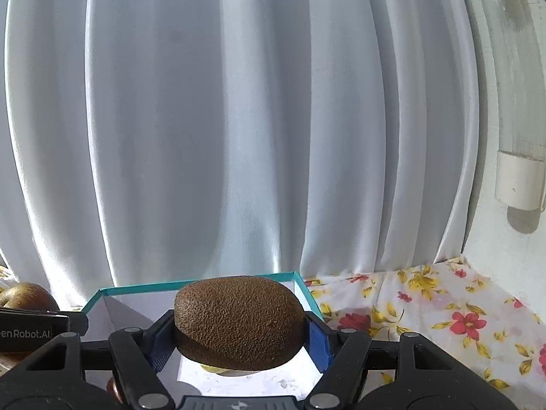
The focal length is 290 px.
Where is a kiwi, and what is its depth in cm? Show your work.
Position in the image: (236, 322)
Opposite edges: (175, 323), (304, 323)
Size in the image = 304 - 175 = 129 px
True size ≈ 5.5 cm
Distance = focal length · true size / size in the image = 290 · 5.5 / 129 = 12.4 cm
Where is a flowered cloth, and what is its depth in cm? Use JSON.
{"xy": [482, 325], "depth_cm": 33.2}
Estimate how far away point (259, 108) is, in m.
0.385
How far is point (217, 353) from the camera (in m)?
0.113
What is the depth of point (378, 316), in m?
0.411
